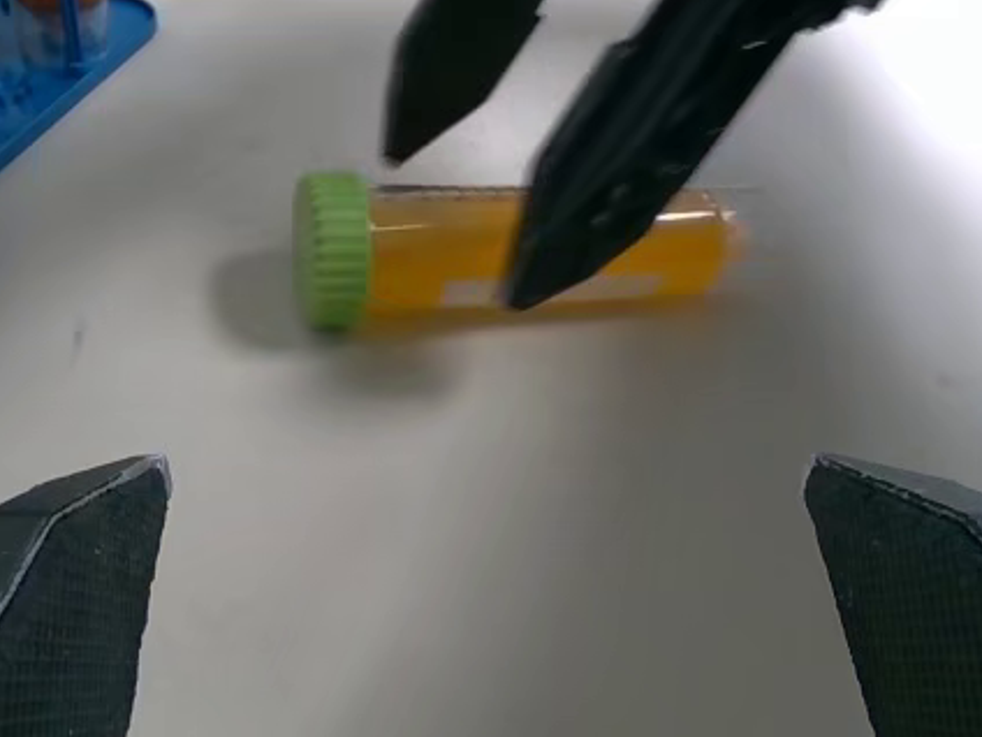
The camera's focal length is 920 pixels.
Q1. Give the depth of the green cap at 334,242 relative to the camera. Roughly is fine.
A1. I'd estimate 19cm.

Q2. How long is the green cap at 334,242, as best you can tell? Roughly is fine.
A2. Roughly 3cm.

